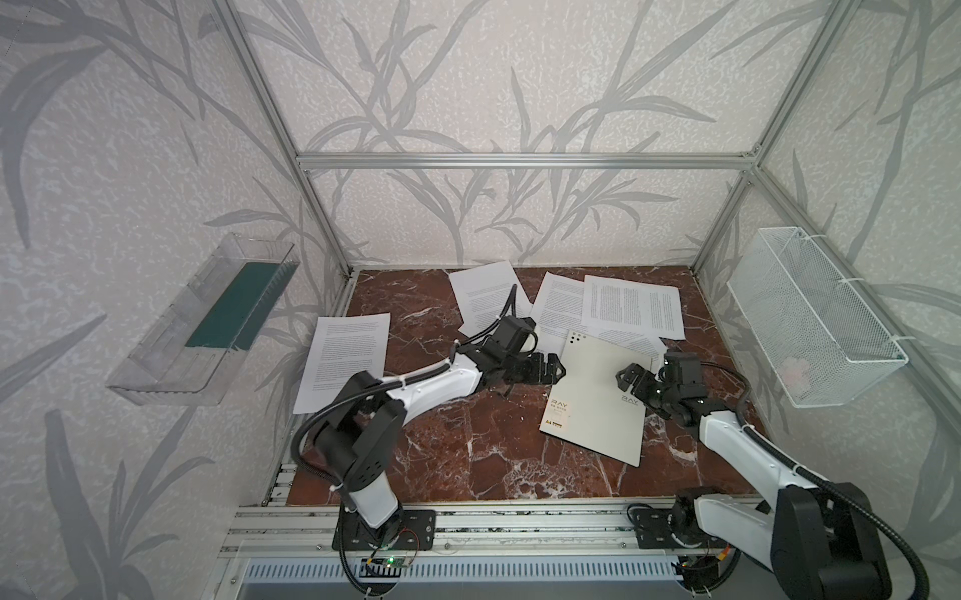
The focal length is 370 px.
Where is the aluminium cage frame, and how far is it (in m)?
(304, 421), 0.929 m
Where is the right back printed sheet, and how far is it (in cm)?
(654, 310), 113.8 cm
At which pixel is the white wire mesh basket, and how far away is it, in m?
(812, 345), 0.800 m
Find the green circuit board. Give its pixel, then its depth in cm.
(392, 562), 72.0 cm
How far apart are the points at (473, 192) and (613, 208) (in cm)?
42.3
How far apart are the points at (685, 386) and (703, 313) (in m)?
0.545
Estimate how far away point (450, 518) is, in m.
0.784
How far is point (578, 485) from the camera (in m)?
0.817
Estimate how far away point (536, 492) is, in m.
0.806
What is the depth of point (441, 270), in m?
1.235
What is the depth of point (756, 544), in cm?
50.9
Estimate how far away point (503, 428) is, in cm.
89.7
